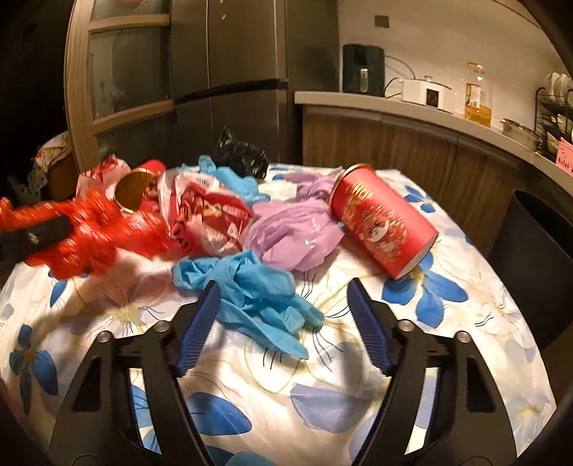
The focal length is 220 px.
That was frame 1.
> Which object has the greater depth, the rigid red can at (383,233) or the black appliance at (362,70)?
the black appliance
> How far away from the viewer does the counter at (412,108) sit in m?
0.551 m
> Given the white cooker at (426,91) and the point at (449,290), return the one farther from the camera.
the white cooker at (426,91)
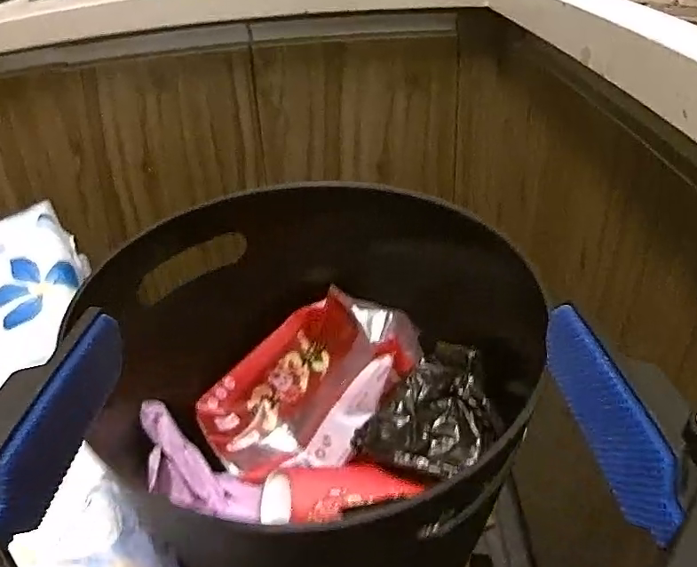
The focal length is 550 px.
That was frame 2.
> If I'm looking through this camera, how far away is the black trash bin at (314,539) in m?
0.157 m
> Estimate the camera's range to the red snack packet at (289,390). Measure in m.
0.355 m
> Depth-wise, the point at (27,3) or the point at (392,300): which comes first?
the point at (392,300)
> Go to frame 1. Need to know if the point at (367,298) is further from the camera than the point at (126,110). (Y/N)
N
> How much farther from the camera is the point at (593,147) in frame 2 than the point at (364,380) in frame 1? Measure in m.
0.368 m
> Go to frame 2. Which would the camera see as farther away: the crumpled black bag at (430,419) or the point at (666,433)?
the crumpled black bag at (430,419)
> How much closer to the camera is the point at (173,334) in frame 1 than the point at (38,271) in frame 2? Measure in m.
0.339 m
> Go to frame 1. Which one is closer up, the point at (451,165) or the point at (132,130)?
the point at (451,165)
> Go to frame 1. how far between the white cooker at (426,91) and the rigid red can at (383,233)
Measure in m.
0.933 m
